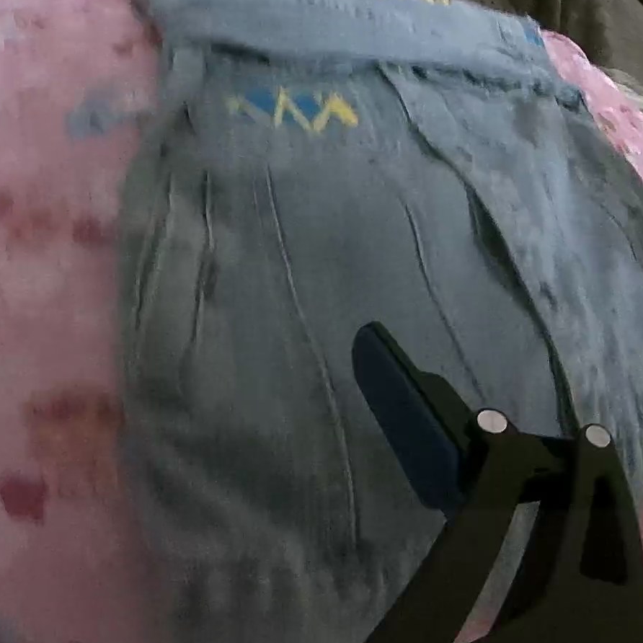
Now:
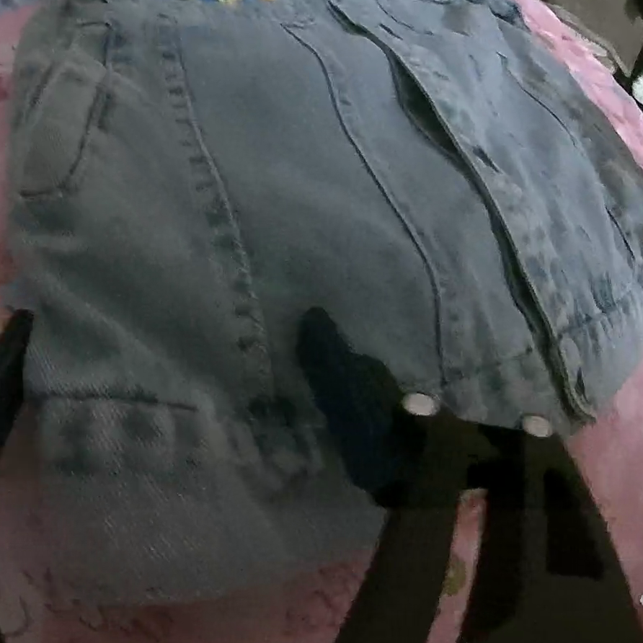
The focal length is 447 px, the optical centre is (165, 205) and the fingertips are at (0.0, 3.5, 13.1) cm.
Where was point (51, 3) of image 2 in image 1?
[147, 143]
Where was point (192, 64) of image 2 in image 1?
[286, 210]
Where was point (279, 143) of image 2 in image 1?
[366, 301]
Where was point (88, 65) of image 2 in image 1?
[189, 216]
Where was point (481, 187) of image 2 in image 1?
[544, 331]
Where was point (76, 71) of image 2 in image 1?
[178, 224]
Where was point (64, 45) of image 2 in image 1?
[164, 192]
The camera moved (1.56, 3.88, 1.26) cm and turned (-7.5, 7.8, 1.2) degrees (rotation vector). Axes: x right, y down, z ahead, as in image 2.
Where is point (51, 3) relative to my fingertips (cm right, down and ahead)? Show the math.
Same point in image 1: (147, 143)
Lens distortion: too large to triangulate
Depth by eye ≈ 19.4 cm
Right of the camera ≈ -5.5 cm
Down from the camera ≈ -9.7 cm
From the fingertips = (right, down, depth) − fingertips = (-5.5, -9.7, 19.4) − (0.0, 3.5, 13.1) = (-5.5, -13.2, 6.3) cm
Between the fingers? no
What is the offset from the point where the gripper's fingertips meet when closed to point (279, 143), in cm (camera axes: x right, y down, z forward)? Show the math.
Same point in image 1: (366, 301)
Lens distortion: too large to triangulate
Depth by eye ≈ 16.0 cm
Right of the camera = (x − centre x) × depth / focal length = (279 − 165) × 16.0 / 447 = 4.1 cm
Down from the camera = (y − centre y) × depth / focal length = (143 − 205) × 16.0 / 447 = -2.2 cm
From the fingertips = (right, down, depth) − fingertips = (4.1, -2.2, 16.0) − (0.0, 3.5, 13.1) = (4.1, -5.7, 2.9) cm
Between the fingers? no
